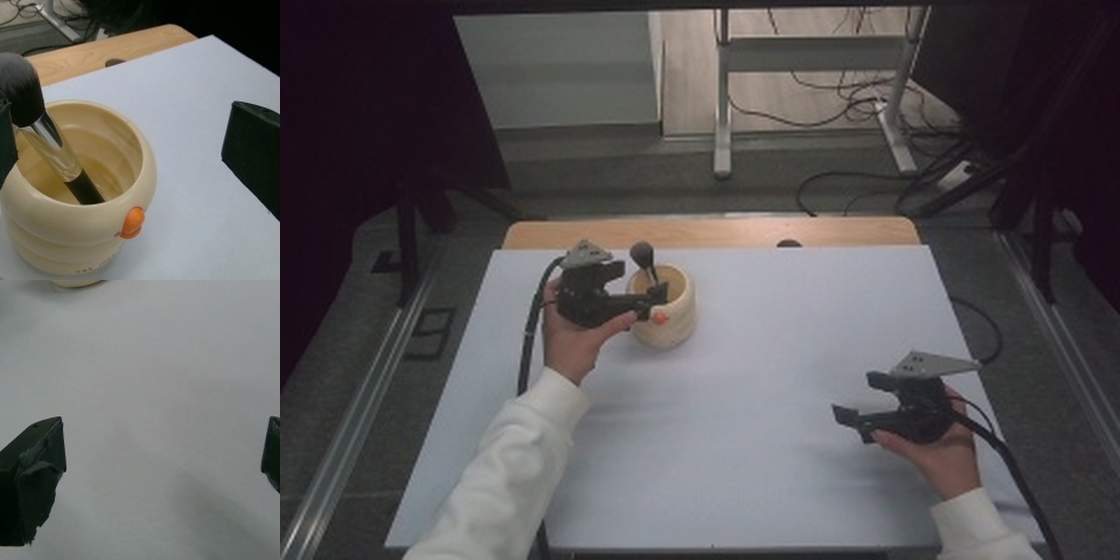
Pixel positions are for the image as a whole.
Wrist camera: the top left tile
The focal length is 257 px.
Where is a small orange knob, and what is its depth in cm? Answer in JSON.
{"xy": [130, 222], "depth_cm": 13.9}
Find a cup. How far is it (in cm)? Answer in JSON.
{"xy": [79, 232], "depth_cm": 13.3}
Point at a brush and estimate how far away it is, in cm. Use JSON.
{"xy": [32, 123], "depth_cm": 14.5}
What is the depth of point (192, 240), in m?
0.236
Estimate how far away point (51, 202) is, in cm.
13.2
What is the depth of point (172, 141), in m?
0.315
